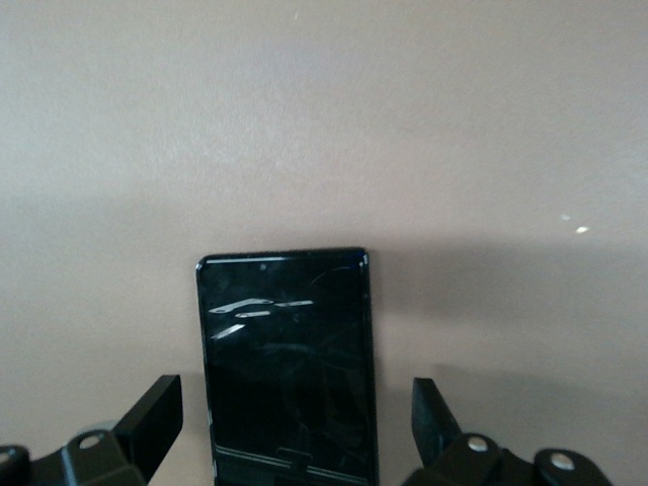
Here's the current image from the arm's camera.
<question>The glossy black slab phone located at (287, 316) within 46 mm of the fingers' ends? Answer in JSON.</question>
<answer>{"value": true}</answer>
